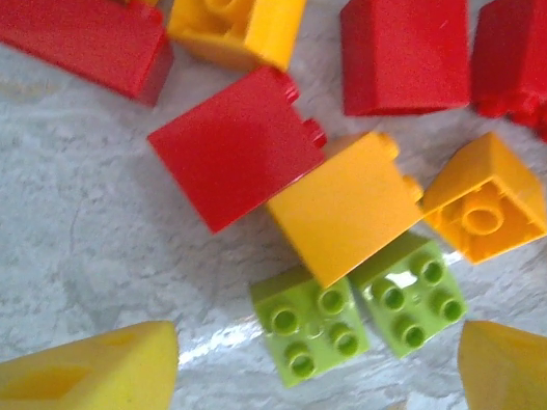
open gripper how much for the orange-yellow plastic lego brick at (x=484, y=202)? No need to be exact.
Answer:
about 4 cm
Give the 3D distance separating the green lego at (x=409, y=291) and the orange-yellow plastic lego brick at (x=484, y=202). No need to be exact.
Answer:
about 4 cm
